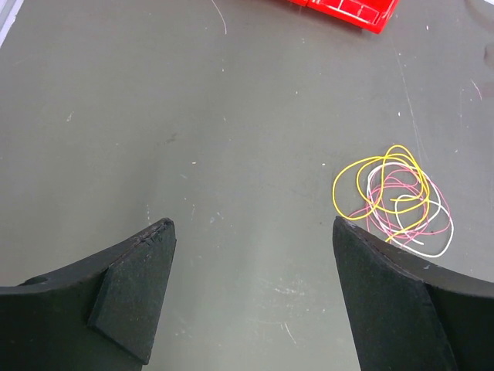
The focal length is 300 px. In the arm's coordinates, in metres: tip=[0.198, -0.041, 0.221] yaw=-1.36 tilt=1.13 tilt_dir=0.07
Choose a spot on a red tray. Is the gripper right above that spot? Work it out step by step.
Red tray: pixel (369, 15)
Where the gripper would land: (204, 244)
Offset right in the picture ~ 0.218 m
Offset up in the picture ~ 0.324 m
Picture right, in the arm's axes = (cos(yaw), sin(yaw)) = (cos(-1.36), sin(-1.36)) = (0.209, -0.978)
Picture up, in the arm's axes = (-sin(yaw), cos(yaw)) = (0.978, 0.209)
Move = offset right * picture right + offset up * picture up = 0.218 * (0.209, -0.978) + 0.324 * (0.978, 0.209) = (0.362, -0.145) m
Target = tip + move = (0.198, -0.041) + (0.362, -0.145) = (0.560, -0.186) m
Distance to move = sqrt(0.362**2 + (-0.145)**2) = 0.390 m
Lined up (within 0.02 m)? 0.390 >= 0.02, so no
